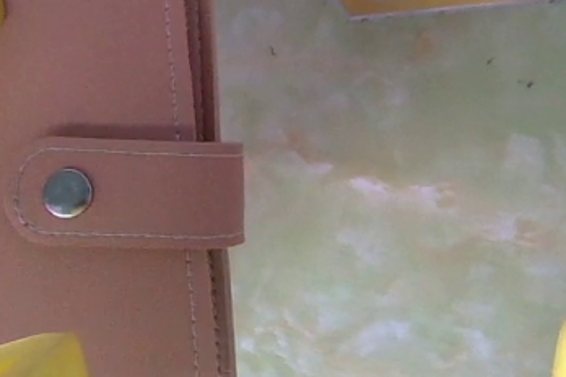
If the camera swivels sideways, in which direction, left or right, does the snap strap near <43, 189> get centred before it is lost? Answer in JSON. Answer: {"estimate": "left"}
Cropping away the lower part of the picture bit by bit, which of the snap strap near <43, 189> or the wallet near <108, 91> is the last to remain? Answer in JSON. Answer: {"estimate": "the wallet"}
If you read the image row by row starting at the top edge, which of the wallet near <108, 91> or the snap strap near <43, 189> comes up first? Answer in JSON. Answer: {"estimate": "the wallet"}
